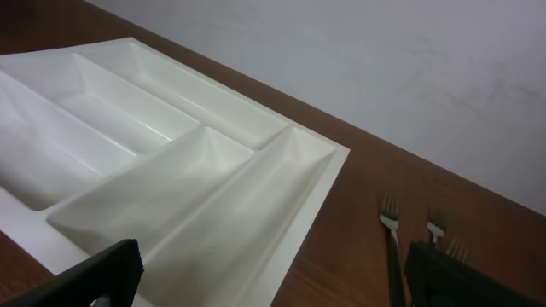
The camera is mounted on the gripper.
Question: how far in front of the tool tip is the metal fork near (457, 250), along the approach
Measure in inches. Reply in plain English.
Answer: In the gripper's forward direction, the gap from the tips to the metal fork near (457, 250) measures 8.6 in.

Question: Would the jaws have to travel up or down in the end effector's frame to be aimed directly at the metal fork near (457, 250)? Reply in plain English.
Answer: In gripper coordinates, the vertical direction toward the metal fork near (457, 250) is down.

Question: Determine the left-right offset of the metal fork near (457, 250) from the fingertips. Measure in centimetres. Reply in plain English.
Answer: Relative to the jaws, the side-to-side position of the metal fork near (457, 250) is 25.6 cm right.

